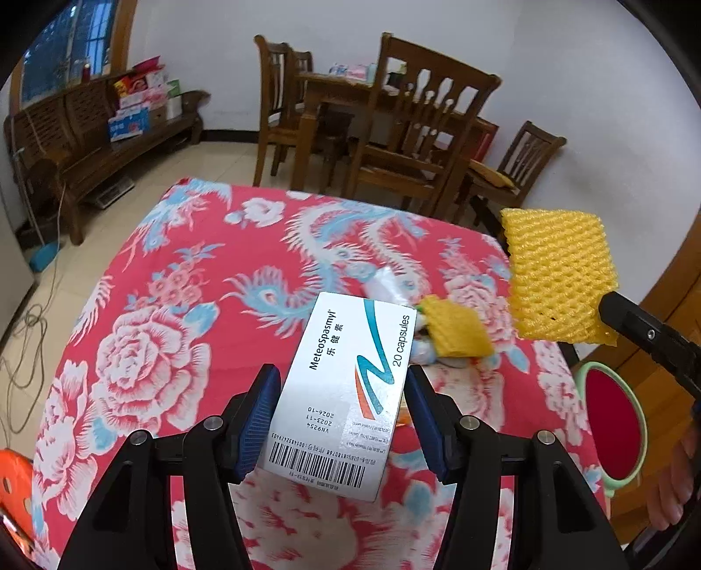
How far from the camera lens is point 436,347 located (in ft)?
0.696

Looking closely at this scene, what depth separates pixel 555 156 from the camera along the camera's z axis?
1099 millimetres

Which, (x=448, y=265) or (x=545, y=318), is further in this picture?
(x=448, y=265)

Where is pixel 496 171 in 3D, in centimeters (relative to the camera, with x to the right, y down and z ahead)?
(96.3, -82.2, 139.1)

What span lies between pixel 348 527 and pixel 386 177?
1.033 m

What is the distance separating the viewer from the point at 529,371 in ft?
0.815

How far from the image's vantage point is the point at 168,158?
5.408ft

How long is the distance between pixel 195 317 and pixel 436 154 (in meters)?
1.108

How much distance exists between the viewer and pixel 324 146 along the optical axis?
116.2 cm

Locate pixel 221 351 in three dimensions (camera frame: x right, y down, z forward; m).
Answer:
(-0.096, 0.040, 0.192)

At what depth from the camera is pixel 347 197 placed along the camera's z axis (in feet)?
3.362

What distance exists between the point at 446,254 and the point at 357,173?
2.373 feet

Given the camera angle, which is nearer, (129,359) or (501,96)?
(129,359)

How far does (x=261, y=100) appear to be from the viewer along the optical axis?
1.002m

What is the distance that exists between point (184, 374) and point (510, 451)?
7.96 inches

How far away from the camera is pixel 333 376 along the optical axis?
0.359 ft

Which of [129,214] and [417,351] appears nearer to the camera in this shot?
[417,351]

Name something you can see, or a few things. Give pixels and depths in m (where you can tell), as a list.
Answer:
- red floral tablecloth (175, 307): 0.206 m
- orange stool (13, 478)
- clear plastic wrapper (389, 280)
- white medicine box (350, 386): 0.107 m
